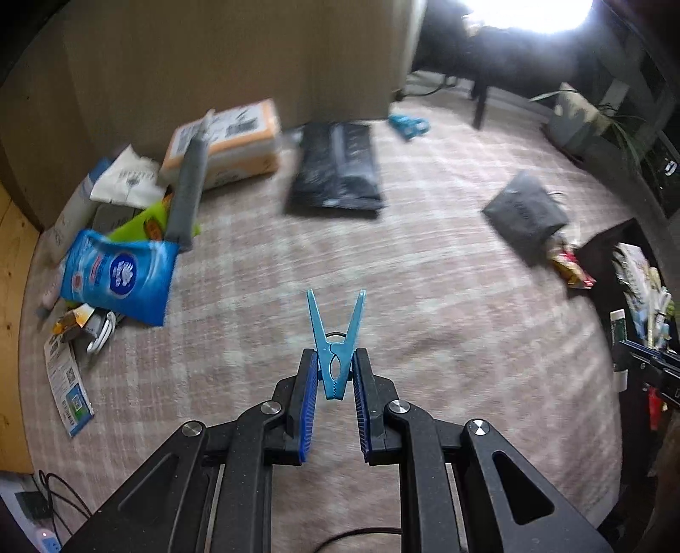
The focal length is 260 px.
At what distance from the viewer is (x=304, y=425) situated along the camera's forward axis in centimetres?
7.2

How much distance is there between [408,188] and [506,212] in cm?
10.9

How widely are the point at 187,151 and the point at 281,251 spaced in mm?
138

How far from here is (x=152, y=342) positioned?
0.17m

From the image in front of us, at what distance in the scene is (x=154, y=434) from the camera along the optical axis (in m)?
0.14

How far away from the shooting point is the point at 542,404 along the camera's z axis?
0.526ft

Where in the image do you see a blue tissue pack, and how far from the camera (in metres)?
(117, 272), 0.168 metres

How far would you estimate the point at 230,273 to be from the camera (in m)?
0.20

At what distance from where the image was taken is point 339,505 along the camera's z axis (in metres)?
0.13

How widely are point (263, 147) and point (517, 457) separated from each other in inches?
11.02

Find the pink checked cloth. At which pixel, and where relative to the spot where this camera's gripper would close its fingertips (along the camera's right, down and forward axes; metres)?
(383, 277), offset (0.038, -0.042, 0.075)

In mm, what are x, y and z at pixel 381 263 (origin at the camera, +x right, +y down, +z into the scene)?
(38, -18, 211)

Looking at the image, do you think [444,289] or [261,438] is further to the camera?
[444,289]

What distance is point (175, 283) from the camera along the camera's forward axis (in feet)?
0.64

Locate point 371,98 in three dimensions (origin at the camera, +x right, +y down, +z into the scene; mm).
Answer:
(49, -258, 289)

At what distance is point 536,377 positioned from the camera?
0.561 ft

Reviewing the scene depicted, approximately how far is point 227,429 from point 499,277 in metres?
0.24

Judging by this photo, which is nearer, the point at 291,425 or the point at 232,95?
the point at 291,425

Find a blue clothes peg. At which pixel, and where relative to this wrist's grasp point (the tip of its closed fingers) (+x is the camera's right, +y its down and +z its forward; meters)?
(345, 360), offset (0.005, -0.003, -0.019)
